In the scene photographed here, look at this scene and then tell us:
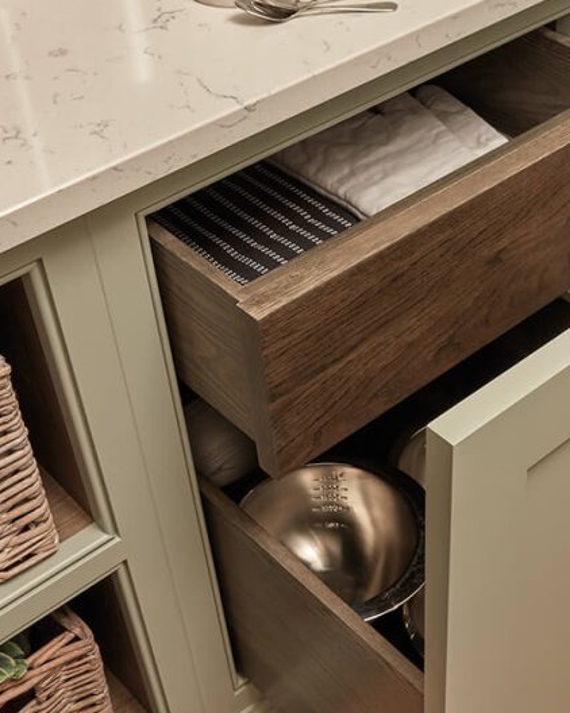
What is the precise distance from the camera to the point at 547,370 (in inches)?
27.9

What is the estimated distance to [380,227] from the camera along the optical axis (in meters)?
0.82

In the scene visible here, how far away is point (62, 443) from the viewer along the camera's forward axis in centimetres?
96

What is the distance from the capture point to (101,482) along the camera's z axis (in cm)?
96

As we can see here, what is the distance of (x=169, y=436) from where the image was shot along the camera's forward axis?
98cm

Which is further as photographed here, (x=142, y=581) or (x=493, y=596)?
(x=142, y=581)

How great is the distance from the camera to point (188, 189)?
87 centimetres

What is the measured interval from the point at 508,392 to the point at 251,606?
1.59 ft

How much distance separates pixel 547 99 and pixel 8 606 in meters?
0.64

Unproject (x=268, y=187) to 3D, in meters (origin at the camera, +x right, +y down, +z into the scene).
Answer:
(-0.01, -0.14, 1.03)

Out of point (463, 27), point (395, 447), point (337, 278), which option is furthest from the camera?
point (395, 447)

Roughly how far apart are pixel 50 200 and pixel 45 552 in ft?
1.06

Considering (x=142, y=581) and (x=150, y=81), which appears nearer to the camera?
(x=150, y=81)

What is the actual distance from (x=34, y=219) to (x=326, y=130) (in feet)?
1.20

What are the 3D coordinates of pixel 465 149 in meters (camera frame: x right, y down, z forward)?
(0.15, -0.18, 1.01)

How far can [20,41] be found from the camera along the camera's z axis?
92cm

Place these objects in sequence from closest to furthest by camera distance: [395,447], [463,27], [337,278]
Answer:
[337,278], [463,27], [395,447]

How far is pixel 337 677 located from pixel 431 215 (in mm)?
420

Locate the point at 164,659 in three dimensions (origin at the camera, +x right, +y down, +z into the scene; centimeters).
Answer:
(-11, 28, 113)

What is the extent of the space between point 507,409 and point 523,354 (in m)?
0.51

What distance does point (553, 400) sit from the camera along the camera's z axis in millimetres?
723

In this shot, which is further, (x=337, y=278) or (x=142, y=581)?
(x=142, y=581)

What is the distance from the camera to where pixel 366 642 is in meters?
0.94
